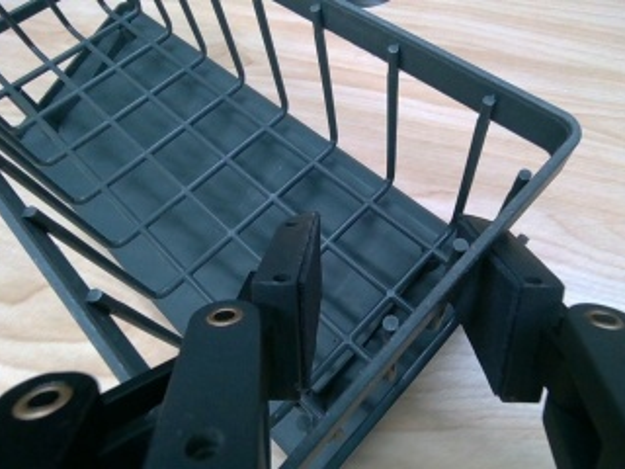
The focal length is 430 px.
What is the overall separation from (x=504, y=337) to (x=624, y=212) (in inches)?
5.75

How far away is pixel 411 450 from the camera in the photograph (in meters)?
0.147

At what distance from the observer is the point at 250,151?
212 millimetres

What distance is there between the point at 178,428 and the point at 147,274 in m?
0.156

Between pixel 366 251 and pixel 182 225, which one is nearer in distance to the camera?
pixel 366 251

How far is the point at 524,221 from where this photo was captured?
0.593 ft

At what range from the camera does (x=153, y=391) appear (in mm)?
68

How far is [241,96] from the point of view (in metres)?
0.232

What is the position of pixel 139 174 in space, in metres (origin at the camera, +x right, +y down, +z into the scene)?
(-0.083, -0.029, 0.215)

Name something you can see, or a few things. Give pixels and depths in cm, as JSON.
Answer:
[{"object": "basket", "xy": [182, 147], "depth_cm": 22.1}]

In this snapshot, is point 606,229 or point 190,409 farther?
point 606,229

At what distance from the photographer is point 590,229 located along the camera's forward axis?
17.4cm

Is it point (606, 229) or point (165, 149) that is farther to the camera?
point (165, 149)

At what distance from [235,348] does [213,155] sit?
0.167m

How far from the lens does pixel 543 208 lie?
182 mm

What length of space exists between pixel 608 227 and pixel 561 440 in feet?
0.480

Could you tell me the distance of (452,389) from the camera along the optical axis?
154 millimetres

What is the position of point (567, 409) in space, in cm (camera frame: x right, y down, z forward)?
(4.2, 2.9, 6.5)
